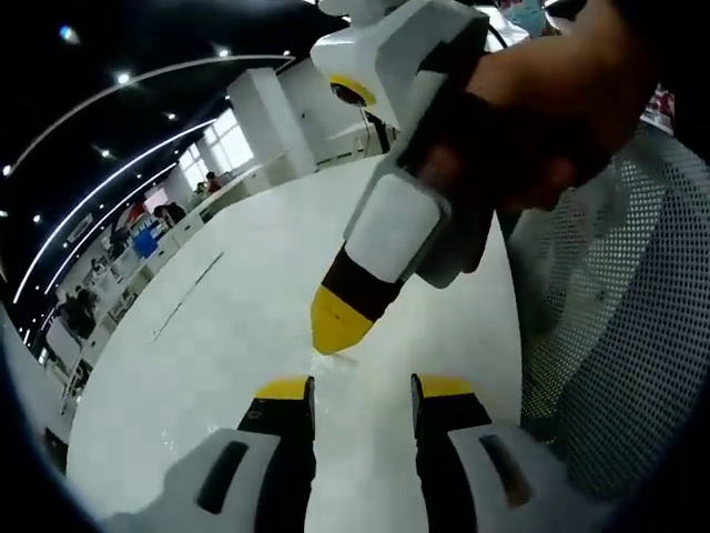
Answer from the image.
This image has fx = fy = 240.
Please compare point (424, 201) and point (225, 209) and say which is nearer to the camera.
point (424, 201)

How far is point (208, 133) from where the picture was taken?
about 440.9 centimetres

How far away does point (285, 100) sit from the point where this was shot?
about 366.7 centimetres

For this image, determine the depth of point (242, 114).
about 351.4 centimetres

Camera distance of point (394, 195)?
about 6.7 centimetres

Depth reading at point (316, 178)?
about 77.4 centimetres

Judging from the image, how far is point (225, 209) from point (285, 100)?
about 402.7 centimetres

